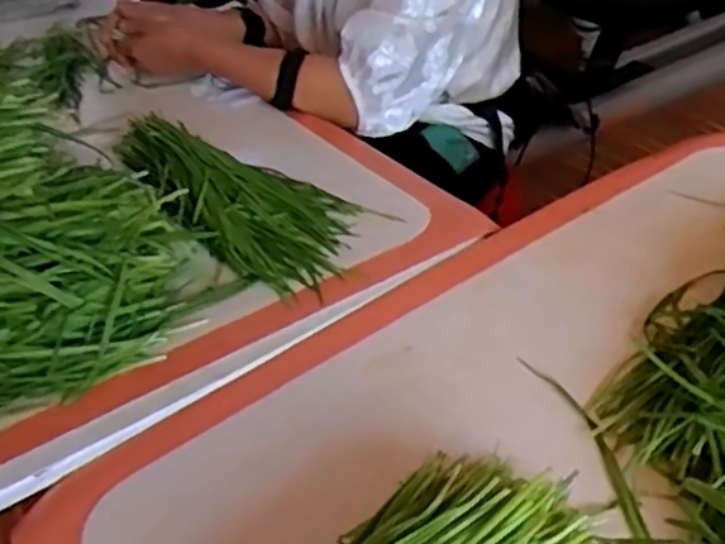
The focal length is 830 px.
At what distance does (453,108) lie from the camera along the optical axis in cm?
116.3

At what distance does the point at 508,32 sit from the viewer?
1116 millimetres

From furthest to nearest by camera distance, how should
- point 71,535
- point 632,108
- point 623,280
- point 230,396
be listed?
point 632,108
point 623,280
point 230,396
point 71,535

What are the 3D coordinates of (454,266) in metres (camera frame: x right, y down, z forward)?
(0.082, -0.005, 0.741)

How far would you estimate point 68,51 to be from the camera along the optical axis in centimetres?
114.0

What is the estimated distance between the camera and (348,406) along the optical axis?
0.624 m

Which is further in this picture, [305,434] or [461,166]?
[461,166]

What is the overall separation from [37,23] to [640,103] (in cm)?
146.4

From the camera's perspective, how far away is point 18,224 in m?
0.637

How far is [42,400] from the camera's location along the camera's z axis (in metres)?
0.632

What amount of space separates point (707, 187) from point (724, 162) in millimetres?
45

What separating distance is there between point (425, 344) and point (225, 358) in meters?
0.160

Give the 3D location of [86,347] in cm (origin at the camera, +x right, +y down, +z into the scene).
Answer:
(-21.5, 5.9, 64.8)

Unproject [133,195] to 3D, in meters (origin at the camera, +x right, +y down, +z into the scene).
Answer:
(-0.190, -0.064, 0.690)

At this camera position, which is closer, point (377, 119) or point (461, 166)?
point (377, 119)

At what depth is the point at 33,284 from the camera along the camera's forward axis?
627 mm

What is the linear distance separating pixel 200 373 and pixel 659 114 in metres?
1.808

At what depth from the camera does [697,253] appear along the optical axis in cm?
73.5

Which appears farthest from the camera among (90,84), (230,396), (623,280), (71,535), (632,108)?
(632,108)

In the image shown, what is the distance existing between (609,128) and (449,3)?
1221mm

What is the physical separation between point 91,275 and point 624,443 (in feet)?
1.373

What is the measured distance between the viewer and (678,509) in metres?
0.520

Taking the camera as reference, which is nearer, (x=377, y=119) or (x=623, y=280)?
(x=623, y=280)
